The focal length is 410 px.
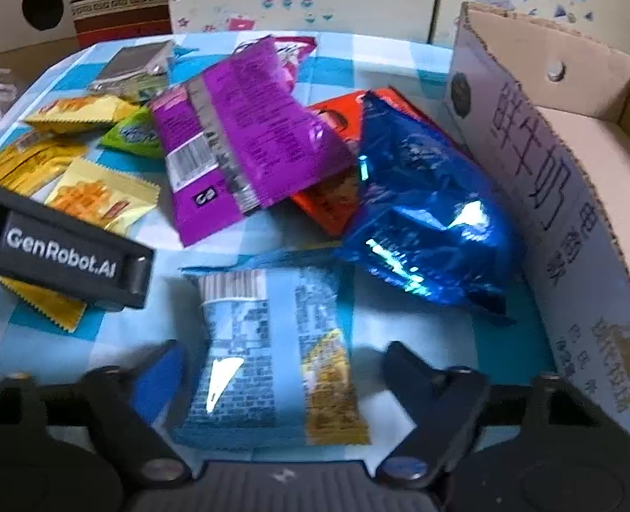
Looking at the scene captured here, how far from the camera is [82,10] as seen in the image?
463 mm

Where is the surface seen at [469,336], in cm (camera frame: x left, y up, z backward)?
(-6.8, -3.5, -17.0)

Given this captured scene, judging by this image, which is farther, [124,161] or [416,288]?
[124,161]

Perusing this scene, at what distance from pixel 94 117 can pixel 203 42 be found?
0.608ft

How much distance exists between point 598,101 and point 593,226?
243 mm

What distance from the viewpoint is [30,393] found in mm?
69

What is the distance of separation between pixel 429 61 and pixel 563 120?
0.134 m

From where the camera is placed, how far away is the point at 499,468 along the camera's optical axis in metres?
0.054

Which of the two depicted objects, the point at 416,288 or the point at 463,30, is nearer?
the point at 416,288

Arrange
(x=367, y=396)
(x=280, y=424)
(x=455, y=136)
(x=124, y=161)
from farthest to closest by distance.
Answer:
(x=455, y=136) > (x=124, y=161) > (x=367, y=396) > (x=280, y=424)

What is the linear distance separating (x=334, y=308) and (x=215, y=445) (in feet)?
0.209

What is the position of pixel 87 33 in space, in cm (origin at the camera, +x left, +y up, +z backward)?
(34.3, 34.4, -49.5)

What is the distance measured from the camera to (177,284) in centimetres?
18.0

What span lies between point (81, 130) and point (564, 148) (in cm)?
29.3

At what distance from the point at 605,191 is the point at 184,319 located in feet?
0.895

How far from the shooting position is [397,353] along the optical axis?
125mm

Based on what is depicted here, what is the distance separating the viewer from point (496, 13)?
238 millimetres

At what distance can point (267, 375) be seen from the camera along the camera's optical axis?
0.130m

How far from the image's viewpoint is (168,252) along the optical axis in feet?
0.625

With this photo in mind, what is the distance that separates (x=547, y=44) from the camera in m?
0.252

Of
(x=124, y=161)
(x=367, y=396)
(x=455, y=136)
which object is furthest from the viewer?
(x=455, y=136)

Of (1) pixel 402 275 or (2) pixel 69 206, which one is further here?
(2) pixel 69 206

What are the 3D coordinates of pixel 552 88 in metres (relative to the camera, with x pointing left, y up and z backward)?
(-0.197, 0.135, -0.277)
